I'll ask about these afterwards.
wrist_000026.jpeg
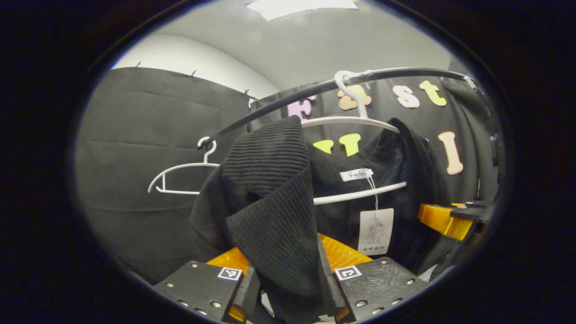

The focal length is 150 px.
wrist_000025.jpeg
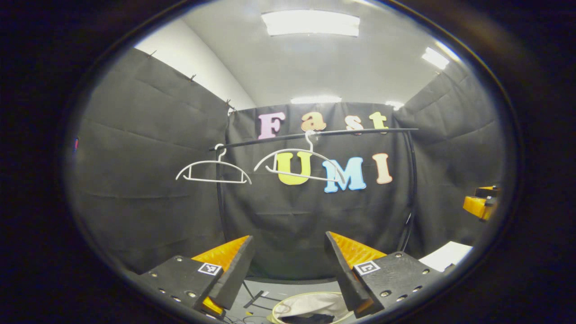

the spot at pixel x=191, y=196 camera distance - 86.7 centimetres
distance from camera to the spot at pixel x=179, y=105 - 79.9 centimetres
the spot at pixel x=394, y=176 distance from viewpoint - 92.9 centimetres
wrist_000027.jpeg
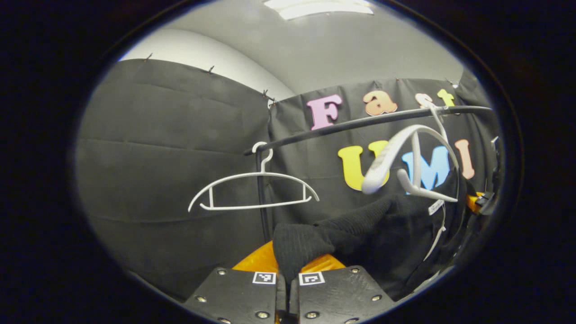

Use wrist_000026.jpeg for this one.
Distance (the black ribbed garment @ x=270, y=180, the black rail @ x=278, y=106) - 20.3 centimetres
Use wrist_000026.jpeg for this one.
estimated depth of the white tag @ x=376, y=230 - 15.3 centimetres
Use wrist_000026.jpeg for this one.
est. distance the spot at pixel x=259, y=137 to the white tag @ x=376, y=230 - 20.2 centimetres
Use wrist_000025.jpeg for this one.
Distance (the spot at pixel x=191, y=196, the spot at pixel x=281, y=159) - 80.7 centimetres
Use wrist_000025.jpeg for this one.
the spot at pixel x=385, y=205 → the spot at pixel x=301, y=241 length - 73.7 centimetres
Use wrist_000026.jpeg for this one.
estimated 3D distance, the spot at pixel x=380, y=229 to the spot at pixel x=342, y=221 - 6.3 centimetres
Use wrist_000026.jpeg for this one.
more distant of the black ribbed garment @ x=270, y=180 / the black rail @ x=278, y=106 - the black rail
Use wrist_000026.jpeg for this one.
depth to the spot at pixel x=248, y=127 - 123.6 centimetres
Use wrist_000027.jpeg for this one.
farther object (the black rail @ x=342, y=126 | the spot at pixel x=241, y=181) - the spot at pixel x=241, y=181
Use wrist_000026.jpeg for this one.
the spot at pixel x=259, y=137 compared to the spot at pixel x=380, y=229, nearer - the spot at pixel x=259, y=137
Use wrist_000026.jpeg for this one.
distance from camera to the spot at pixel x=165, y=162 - 60.3 centimetres
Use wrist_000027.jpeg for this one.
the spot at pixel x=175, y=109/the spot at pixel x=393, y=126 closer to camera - the spot at pixel x=175, y=109
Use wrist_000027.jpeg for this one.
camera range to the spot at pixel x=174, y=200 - 50.2 centimetres
